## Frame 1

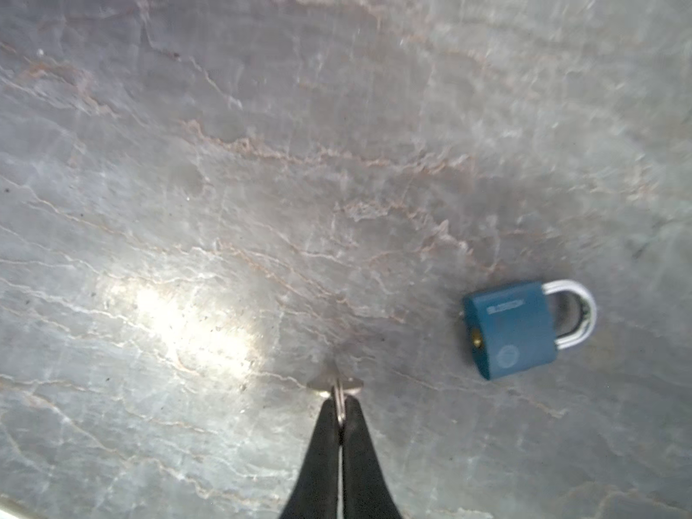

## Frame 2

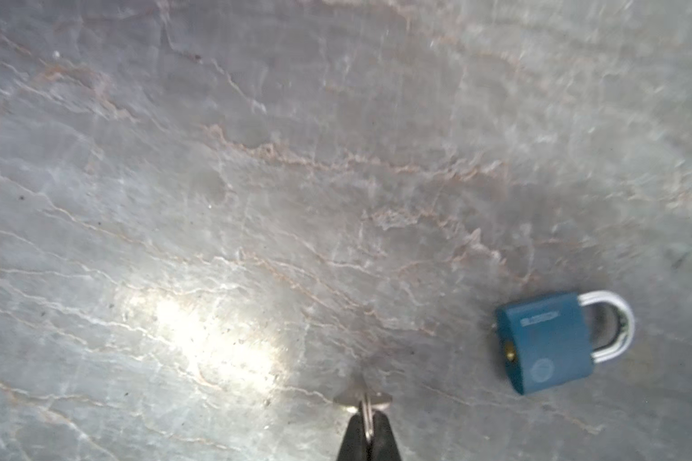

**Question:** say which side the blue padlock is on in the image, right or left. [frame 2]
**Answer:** Right

